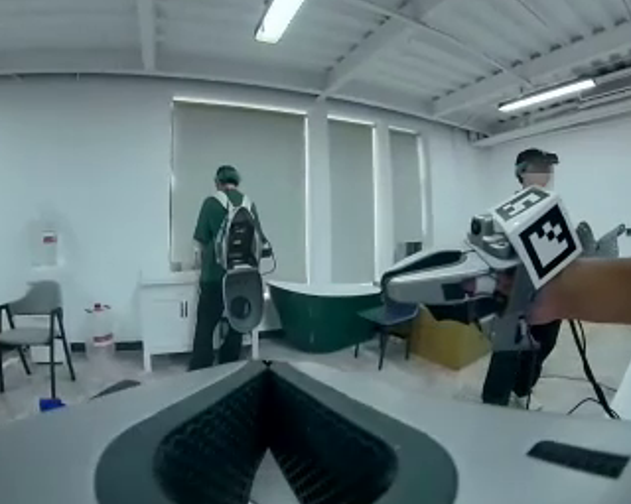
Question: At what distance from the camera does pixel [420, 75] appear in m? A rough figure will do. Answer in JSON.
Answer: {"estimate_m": 3.3}

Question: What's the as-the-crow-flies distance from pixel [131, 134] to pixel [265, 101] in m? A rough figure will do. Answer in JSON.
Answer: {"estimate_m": 1.6}

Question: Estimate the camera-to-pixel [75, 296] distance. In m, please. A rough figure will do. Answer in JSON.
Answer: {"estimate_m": 2.5}

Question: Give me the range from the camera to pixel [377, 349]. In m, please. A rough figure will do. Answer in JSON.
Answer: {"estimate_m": 3.1}

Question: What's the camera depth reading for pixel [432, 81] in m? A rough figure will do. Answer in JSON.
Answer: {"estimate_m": 3.4}

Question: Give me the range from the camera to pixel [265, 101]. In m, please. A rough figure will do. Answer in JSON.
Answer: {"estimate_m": 3.3}

